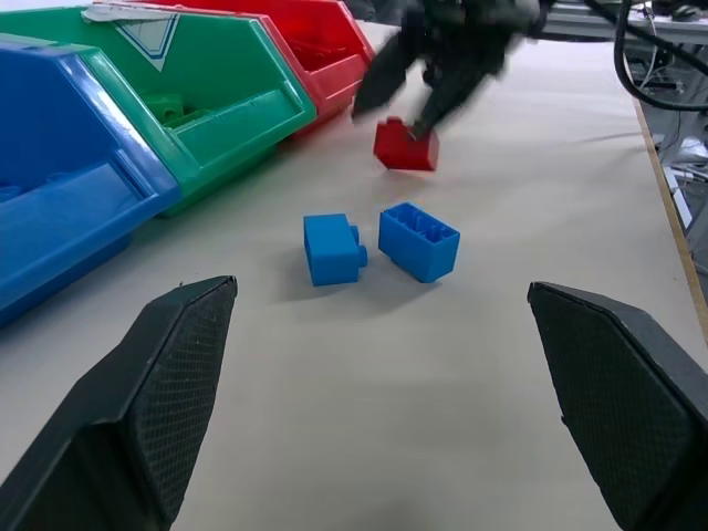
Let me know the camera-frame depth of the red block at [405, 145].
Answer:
0.259 m.
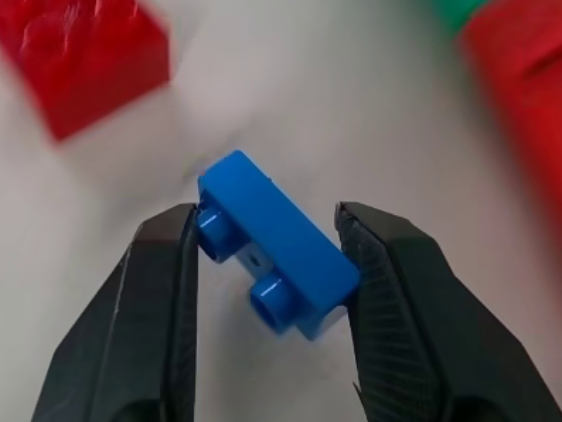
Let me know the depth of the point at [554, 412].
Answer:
0.062 m.
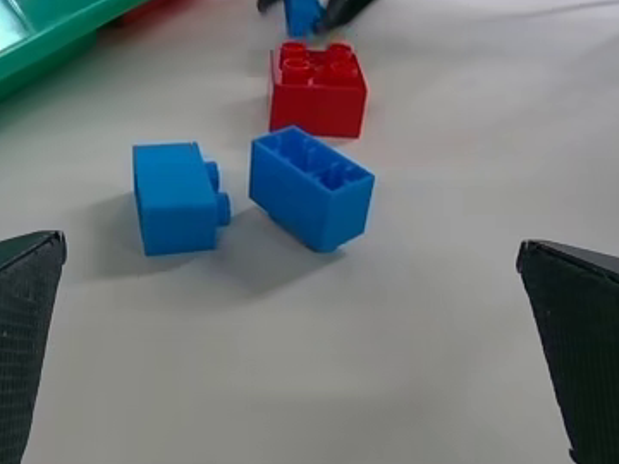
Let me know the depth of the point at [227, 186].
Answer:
0.210 m.
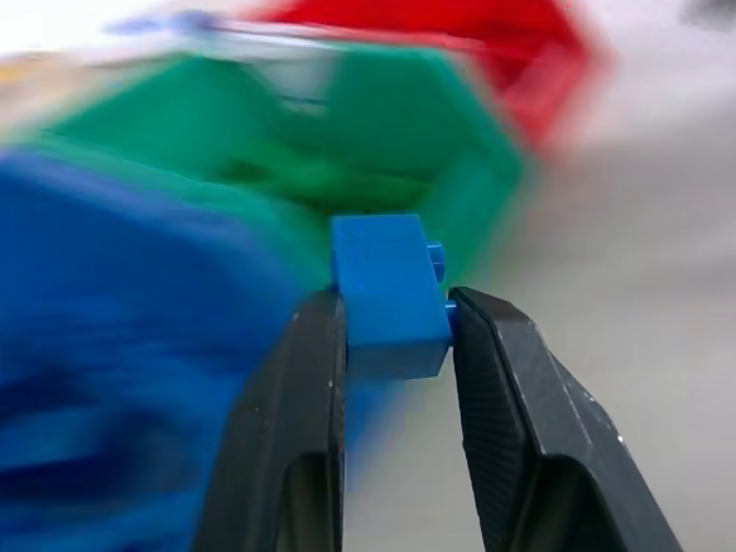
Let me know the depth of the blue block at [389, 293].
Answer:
0.093 m.
